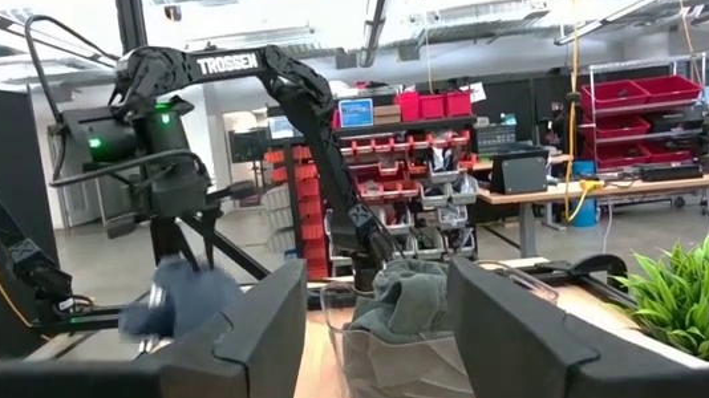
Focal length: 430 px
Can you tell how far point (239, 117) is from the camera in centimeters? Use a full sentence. The estimated depth of point (239, 117) from the camera is 510 cm.
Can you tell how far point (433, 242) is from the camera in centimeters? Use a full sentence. The estimated depth of point (433, 242) from the camera is 242 cm.
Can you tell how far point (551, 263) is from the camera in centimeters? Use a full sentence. The estimated depth of point (551, 263) from the camera is 84 cm.
